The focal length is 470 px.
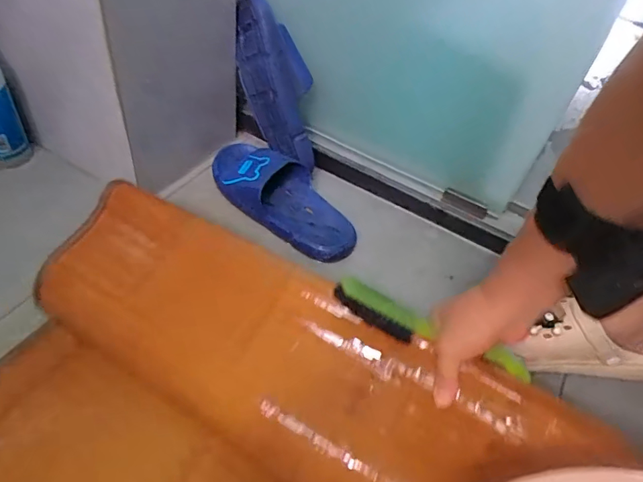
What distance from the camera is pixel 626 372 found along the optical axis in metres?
0.579

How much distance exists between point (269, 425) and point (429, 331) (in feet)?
0.575

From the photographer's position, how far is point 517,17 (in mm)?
445

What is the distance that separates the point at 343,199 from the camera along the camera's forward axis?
30.15 inches

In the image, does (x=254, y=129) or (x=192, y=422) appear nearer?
(x=192, y=422)

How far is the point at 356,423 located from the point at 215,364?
0.147 meters

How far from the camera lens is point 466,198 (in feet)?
2.329

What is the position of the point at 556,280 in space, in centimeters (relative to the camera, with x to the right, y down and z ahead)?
(18.3, 3.0, 36.2)

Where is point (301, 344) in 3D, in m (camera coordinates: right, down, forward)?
(-0.019, 0.101, 0.456)

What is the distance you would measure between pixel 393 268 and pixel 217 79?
45.4 cm

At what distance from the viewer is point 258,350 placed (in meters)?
0.455

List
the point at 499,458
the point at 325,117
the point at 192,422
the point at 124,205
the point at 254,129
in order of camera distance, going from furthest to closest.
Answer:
the point at 254,129, the point at 325,117, the point at 124,205, the point at 192,422, the point at 499,458

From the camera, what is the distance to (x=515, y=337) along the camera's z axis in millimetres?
391

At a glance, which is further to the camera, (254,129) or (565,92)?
(254,129)

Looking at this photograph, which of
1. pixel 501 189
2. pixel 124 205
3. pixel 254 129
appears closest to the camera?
pixel 124 205

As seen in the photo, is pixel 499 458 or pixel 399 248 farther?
pixel 399 248

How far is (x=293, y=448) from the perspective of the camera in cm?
43.6

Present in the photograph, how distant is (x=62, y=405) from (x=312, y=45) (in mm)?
541

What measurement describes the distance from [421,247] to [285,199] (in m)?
0.220

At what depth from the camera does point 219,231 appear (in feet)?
1.695

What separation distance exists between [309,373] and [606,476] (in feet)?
0.803

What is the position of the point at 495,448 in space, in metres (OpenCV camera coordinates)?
(0.151, 0.180, 0.406)

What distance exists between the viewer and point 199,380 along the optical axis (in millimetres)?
457
